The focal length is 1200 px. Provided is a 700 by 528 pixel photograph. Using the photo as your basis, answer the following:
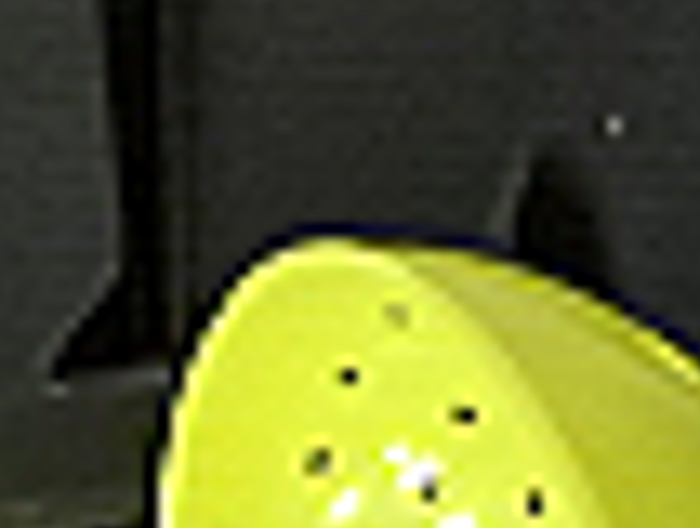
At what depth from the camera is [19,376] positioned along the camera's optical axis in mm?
584

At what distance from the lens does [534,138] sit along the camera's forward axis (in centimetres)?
45.7

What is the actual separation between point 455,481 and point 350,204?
0.344 meters

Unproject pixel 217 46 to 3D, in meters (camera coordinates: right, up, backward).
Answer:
(-0.059, 0.104, -0.607)

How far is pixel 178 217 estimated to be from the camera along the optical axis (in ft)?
1.940

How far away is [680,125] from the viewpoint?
426 millimetres

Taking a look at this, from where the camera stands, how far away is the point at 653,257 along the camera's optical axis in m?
0.423

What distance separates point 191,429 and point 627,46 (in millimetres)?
285

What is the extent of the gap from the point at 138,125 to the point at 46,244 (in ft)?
0.224

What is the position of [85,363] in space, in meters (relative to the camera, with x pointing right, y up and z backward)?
(-0.111, -0.044, -0.563)

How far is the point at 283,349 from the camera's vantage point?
0.200 metres

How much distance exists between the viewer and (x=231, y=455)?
214mm

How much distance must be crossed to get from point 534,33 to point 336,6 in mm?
132

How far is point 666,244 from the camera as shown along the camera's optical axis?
42.1cm

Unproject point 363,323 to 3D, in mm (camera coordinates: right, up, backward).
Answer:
(2, -9, -191)

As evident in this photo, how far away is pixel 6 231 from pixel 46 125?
53 mm

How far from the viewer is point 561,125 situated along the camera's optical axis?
1.481ft
